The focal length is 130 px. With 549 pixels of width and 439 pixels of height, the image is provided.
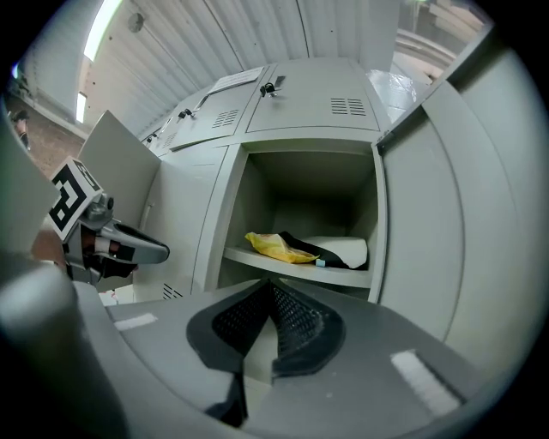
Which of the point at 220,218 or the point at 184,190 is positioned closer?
the point at 220,218

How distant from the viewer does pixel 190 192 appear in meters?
0.242

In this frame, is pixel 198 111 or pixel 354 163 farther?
pixel 198 111

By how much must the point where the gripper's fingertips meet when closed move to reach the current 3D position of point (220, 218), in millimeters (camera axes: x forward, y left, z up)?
(106, 86, 51)

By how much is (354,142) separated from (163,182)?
44.3 centimetres

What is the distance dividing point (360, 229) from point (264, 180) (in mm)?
335

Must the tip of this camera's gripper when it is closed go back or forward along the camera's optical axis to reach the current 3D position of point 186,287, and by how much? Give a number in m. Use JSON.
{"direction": "forward", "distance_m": 0.089}

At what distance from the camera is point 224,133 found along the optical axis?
0.261 m

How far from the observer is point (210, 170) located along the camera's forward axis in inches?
9.48

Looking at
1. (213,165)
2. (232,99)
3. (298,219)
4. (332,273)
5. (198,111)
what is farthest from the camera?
(298,219)

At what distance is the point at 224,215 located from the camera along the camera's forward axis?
0.221m

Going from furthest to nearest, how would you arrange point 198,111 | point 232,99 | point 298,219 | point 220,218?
point 298,219 > point 198,111 > point 232,99 > point 220,218

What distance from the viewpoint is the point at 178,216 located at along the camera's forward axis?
0.771 ft

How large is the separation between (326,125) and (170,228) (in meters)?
0.369

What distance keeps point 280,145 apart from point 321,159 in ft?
0.331

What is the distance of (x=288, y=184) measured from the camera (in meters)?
0.437

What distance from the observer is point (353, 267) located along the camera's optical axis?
23.4 centimetres

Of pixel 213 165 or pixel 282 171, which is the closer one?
pixel 213 165

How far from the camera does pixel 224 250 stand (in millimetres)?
254

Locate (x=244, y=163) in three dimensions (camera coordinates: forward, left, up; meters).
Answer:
(0.248, 0.061, 0.109)

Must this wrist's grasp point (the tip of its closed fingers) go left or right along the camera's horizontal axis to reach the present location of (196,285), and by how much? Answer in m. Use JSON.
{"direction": "left", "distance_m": 0.130}

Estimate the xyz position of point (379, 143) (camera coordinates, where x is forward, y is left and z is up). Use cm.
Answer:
(14.8, -16.0, 11.1)

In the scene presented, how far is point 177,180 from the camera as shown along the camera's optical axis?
263 millimetres

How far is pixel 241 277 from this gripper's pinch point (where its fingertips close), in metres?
0.299

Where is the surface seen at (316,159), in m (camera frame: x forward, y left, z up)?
(0.268, -0.094, 0.128)

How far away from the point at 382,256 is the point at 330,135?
198mm

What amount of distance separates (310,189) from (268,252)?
0.280 m
